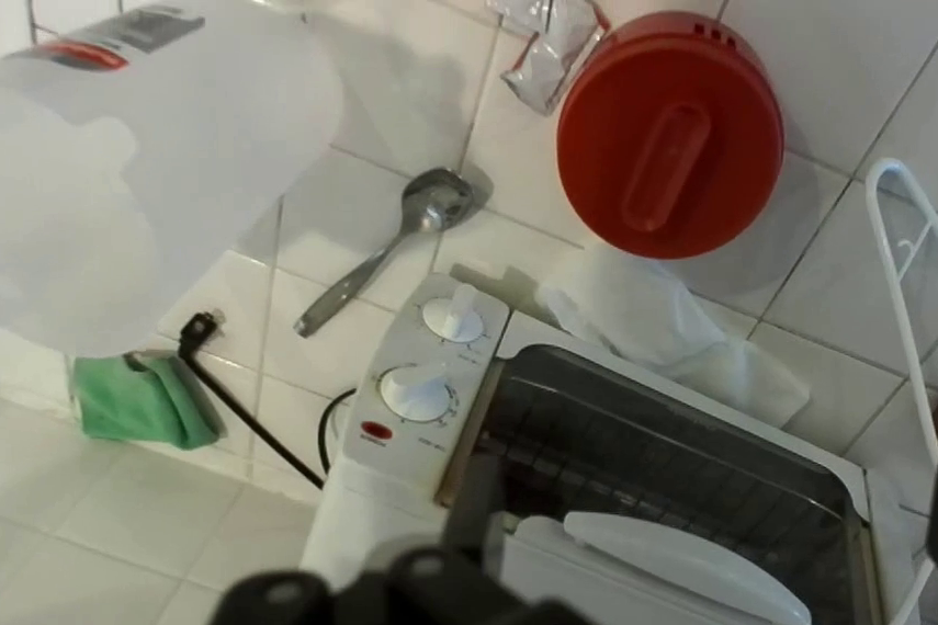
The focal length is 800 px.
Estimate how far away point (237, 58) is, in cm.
40.7
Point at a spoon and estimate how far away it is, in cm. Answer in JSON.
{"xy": [442, 201], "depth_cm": 50.7}
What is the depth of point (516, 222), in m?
0.534
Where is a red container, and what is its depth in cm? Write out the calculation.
Position in the image: (671, 138)
Endpoints: (576, 81), (769, 194)
Span in the image = sqrt((769 - 576)**2 + (194 - 81)**2) = 224 px
True span ~ 11.7 cm
Distance = focal length * true span / span in the image = 800 * 11.7 / 224 = 41.8 cm
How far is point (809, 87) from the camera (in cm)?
44.9
